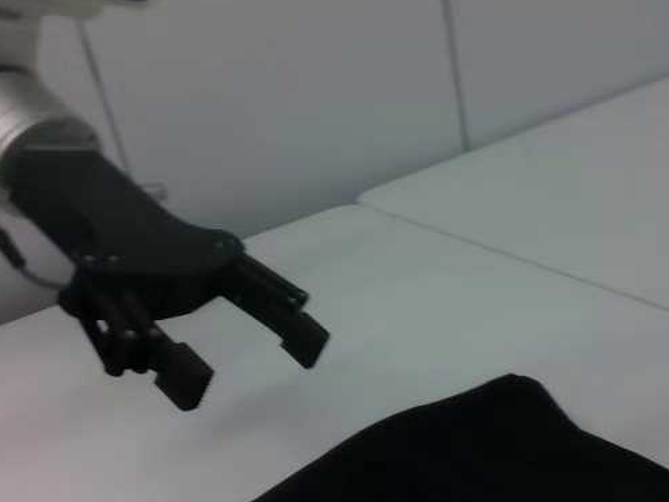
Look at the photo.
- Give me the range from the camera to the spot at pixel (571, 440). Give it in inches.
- 17.1 in
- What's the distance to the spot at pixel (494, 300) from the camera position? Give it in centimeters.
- 61.3 cm
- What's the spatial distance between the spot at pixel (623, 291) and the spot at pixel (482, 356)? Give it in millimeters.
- 125 mm
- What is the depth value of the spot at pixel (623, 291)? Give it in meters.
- 0.584 m
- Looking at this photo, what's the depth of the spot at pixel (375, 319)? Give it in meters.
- 0.626 m
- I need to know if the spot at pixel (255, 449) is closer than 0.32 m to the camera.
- No
